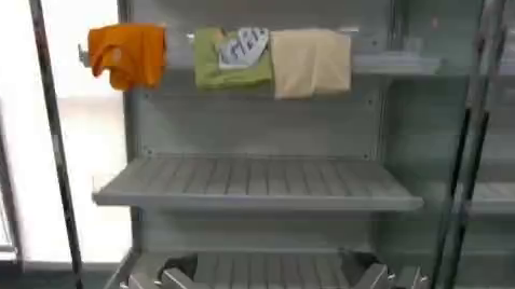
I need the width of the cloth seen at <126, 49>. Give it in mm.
around 183 millimeters
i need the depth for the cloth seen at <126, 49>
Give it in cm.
around 84.6 centimeters
